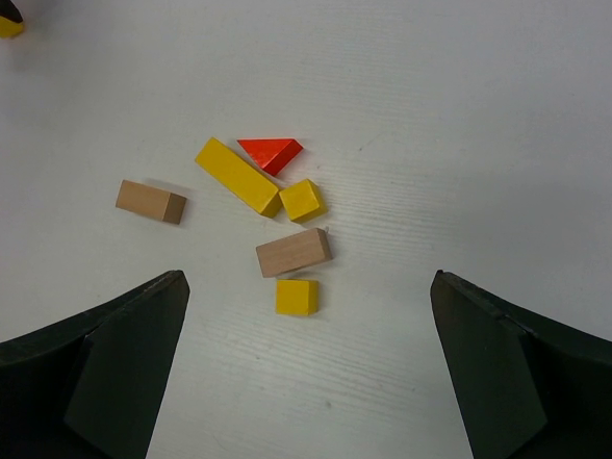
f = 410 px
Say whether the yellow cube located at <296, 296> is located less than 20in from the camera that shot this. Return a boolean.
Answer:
True
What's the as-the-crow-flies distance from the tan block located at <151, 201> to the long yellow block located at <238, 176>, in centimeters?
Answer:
Around 8.0cm.
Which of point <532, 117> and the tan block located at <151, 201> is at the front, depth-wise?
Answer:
Point <532, 117>.
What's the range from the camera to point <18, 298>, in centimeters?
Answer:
Around 39.4cm.
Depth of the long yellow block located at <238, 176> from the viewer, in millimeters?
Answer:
Around 317mm.
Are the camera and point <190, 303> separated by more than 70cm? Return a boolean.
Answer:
False
